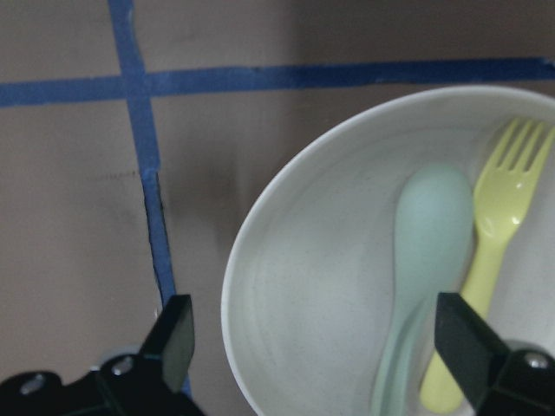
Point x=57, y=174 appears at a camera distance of 180 mm.
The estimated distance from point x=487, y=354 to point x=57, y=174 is 179 mm.
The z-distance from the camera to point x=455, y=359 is 127 mm.
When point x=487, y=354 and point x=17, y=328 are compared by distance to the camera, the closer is point x=487, y=354.
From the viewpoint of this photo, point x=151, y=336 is 115 mm away.
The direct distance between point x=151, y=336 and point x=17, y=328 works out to 134 mm.
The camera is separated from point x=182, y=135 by 178 mm.
